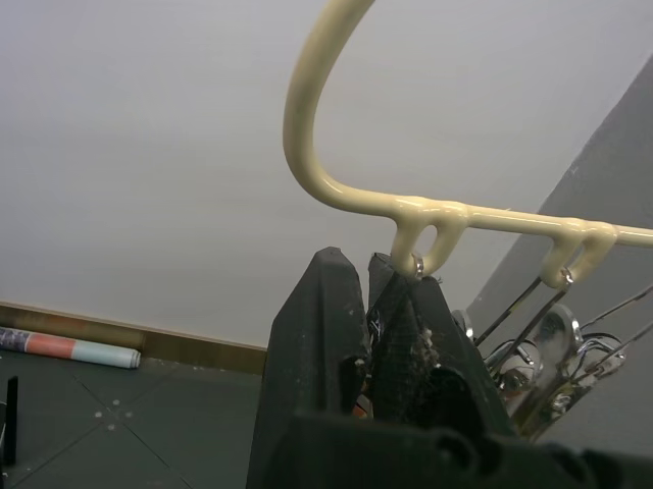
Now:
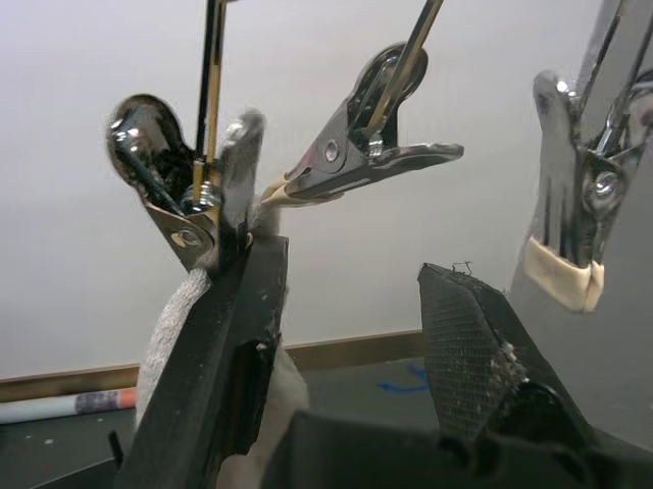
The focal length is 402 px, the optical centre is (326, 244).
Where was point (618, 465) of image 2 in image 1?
on the gripper
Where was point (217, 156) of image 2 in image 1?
moved
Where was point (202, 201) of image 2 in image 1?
moved
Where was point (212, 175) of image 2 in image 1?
moved
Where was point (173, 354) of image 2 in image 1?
on the gripper
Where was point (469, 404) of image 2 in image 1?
on the gripper
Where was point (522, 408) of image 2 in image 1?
on the gripper
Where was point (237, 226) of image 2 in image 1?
moved
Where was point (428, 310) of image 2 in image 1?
on the gripper
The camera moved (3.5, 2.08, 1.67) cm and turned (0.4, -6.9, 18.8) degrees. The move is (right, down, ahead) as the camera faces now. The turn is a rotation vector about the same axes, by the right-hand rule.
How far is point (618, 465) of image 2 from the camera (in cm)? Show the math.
Match in image 1: it moves with the camera, so can't triangulate
Estimated depth ≈ 4.9 cm
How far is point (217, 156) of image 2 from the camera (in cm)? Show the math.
Match in image 1: it moved, so can't triangulate
Estimated depth ≈ 8.0 cm
